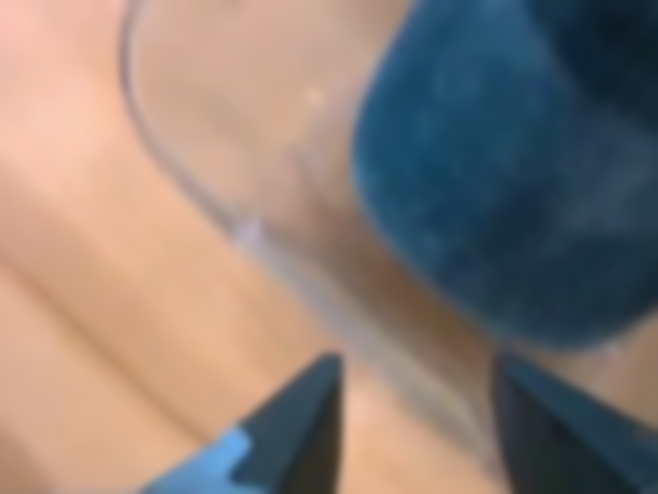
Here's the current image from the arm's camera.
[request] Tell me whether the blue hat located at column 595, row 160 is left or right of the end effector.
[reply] right
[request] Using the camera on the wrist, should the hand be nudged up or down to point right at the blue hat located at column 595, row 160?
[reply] up
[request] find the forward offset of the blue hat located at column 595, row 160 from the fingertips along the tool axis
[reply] approx. 2 inches
